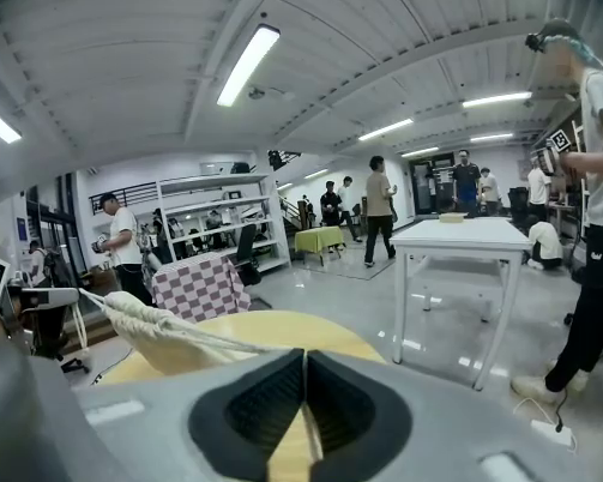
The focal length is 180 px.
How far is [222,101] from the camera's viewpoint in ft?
6.216

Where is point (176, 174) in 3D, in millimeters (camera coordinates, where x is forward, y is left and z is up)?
(6062, 4739, 2636)

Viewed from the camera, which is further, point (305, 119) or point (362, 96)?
point (305, 119)

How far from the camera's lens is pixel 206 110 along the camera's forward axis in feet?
8.237

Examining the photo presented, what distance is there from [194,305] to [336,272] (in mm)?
2196

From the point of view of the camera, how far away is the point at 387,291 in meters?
1.947

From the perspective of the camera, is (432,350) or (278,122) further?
(278,122)

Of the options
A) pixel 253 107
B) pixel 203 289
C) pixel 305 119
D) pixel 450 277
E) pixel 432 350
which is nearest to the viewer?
pixel 450 277

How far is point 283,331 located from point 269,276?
3.110 metres

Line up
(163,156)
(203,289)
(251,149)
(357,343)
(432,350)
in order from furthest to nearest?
1. (163,156)
2. (251,149)
3. (203,289)
4. (432,350)
5. (357,343)

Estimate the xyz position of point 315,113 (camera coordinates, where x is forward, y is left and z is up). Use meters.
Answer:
(3.059, -0.261, 2.382)

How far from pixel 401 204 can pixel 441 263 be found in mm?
5366

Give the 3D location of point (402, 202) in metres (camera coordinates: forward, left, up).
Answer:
(5.570, -3.319, 1.341)

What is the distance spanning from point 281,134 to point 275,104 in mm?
1067

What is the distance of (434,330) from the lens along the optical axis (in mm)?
1133

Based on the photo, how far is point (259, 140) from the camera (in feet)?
12.787

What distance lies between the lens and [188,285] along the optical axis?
51.60 inches

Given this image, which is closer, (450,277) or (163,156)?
(450,277)

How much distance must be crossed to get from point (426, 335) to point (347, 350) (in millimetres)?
1314

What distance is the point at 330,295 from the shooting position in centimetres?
218.2

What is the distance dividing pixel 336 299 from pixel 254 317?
1.752 meters

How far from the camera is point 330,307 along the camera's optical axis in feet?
6.179

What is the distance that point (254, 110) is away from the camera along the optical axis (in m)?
2.911
